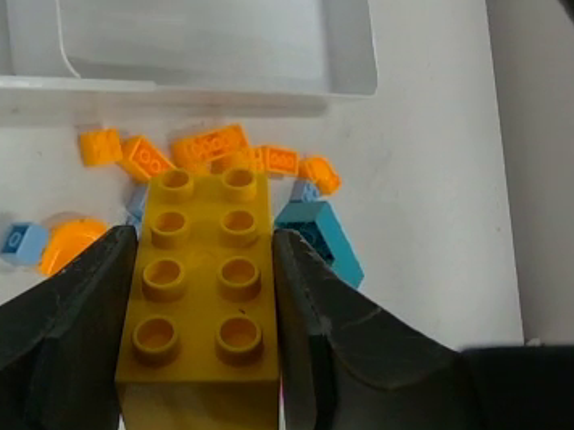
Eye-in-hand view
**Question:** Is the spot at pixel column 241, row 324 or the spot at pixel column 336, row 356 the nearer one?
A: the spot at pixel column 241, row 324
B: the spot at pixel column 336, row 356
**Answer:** B

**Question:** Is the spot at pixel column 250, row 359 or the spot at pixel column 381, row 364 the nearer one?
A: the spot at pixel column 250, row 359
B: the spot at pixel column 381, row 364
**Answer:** B

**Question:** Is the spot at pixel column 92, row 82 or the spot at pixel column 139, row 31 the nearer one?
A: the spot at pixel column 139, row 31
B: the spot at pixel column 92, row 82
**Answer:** B

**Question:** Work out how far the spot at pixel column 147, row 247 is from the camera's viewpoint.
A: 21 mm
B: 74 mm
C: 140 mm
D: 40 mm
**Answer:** C

